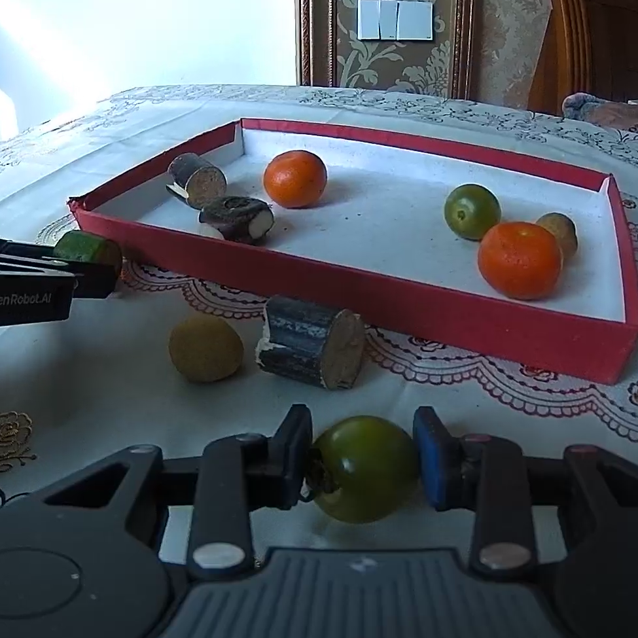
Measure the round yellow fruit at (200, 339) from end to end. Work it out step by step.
Real span ~ 2.9 cm
Endpoints: (189, 317), (221, 379)
Span in the image = sqrt((221 - 189)**2 + (379 - 317)**2) = 70 px
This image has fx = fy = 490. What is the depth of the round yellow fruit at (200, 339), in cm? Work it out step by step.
Depth = focal length * real span / span in the image = 490 * 2.9 / 70 = 20.3 cm
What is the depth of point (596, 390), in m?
0.192
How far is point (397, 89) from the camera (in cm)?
101.3
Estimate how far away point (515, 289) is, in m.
0.235
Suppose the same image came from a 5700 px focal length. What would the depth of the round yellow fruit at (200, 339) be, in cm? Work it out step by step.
Depth = focal length * real span / span in the image = 5700 * 2.9 / 70 = 236.1 cm
